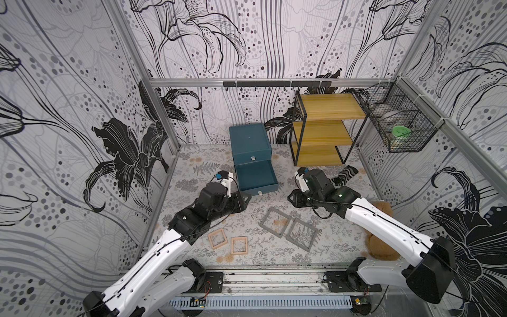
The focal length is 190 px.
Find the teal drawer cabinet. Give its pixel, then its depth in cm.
(244, 138), 96.6 cm
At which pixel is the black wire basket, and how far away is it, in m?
(401, 120), 0.911 m
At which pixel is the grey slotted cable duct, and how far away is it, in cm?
(319, 302), 71.1 cm
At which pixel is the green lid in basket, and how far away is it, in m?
(397, 131), 0.805 m
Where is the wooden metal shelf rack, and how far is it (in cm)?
(318, 126), 107.5 cm
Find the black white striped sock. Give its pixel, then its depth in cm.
(348, 171), 107.1 cm
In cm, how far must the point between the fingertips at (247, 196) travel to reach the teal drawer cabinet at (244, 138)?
34.8
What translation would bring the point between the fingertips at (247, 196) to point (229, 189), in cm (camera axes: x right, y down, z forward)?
-5.3, -4.1, -8.4
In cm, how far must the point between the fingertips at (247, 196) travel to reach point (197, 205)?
22.6
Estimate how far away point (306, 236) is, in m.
0.867
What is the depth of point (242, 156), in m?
0.920
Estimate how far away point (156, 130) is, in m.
1.044
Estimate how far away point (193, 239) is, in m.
0.496
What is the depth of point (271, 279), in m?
0.765
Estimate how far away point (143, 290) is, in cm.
43.5
